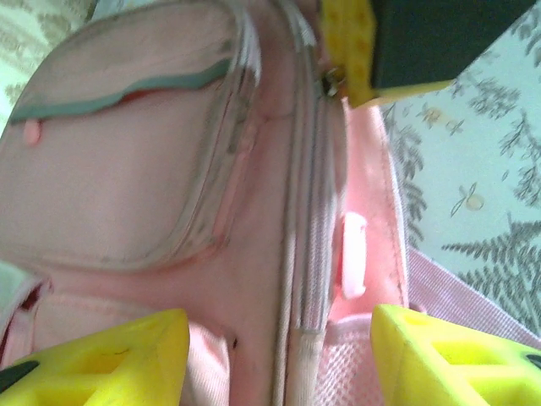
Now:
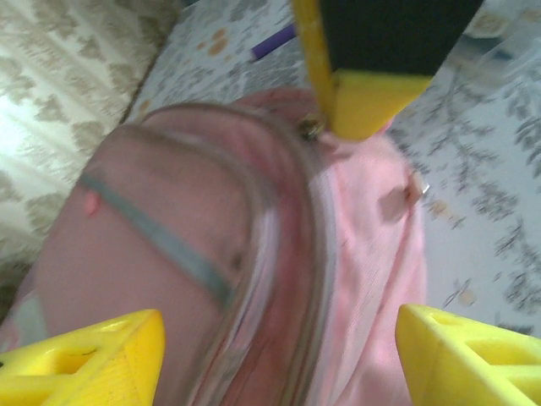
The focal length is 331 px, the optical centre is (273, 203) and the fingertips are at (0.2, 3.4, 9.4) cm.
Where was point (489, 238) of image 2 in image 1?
[492, 138]
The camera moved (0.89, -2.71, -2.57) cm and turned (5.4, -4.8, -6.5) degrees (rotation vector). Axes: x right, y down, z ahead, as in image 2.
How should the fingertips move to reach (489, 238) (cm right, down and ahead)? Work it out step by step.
Same point in image 1: (492, 138)
Lens distortion: small
With the camera's turn undone = (492, 138) rotated by (-5.4, 4.8, 6.5) degrees = (536, 195)
Disparity in x = 536 - 489 = 47 px
Pixels from centre = 536 - 273 = 263 px
Depth = (focal length · move right - pixels from centre · move ahead) / disparity = (331 · 0.89 - 263 · (-2.57)) / 47 = (294.59 - (-675.91)) / 47 = 970.5 / 47 = 20.6 cm
Right of the camera ≈ 13.6 cm
Down from the camera ≈ 2.2 cm
Offset = (right, down, depth) - fingertips = (13.6, 2.2, 20.6) - (0.2, 3.4, 9.4) = (13.4, -1.2, 11.2) cm
Is that point where the fingertips would close? no
